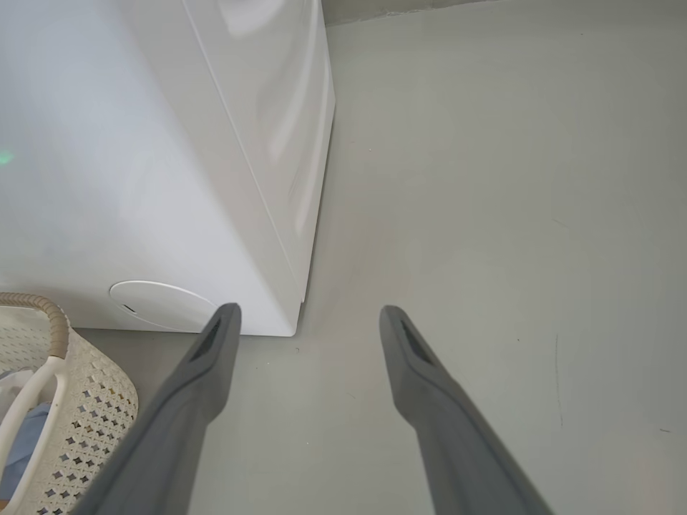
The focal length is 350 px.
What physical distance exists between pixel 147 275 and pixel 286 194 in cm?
12.9

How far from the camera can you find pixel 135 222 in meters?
0.20

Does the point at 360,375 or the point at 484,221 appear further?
the point at 484,221

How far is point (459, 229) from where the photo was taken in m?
0.40

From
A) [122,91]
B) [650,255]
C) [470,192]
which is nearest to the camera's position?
[122,91]

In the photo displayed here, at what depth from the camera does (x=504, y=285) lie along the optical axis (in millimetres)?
354

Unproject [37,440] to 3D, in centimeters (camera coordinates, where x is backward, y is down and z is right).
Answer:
(-22.0, 13.0, -21.4)

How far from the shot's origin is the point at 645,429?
0.27 m

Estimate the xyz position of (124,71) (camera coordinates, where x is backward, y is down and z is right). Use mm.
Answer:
(-122, -69, -81)

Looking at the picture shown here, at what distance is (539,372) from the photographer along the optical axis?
0.30 m

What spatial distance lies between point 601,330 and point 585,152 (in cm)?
23.0

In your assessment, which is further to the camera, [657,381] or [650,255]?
[650,255]

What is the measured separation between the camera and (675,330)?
1.023 feet

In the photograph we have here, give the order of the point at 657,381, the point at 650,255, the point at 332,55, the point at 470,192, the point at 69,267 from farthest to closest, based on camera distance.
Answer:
the point at 332,55 → the point at 470,192 → the point at 650,255 → the point at 657,381 → the point at 69,267

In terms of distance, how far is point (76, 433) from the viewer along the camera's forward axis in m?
0.24

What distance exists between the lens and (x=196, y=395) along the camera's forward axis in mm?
70

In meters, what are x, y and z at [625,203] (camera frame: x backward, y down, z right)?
(-0.392, -0.055, 0.287)

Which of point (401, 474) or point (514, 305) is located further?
point (514, 305)

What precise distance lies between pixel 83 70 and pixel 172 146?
1.66 inches

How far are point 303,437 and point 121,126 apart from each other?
0.26 meters

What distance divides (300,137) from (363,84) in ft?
1.01

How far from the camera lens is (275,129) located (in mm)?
273

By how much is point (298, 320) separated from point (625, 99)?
0.51 metres
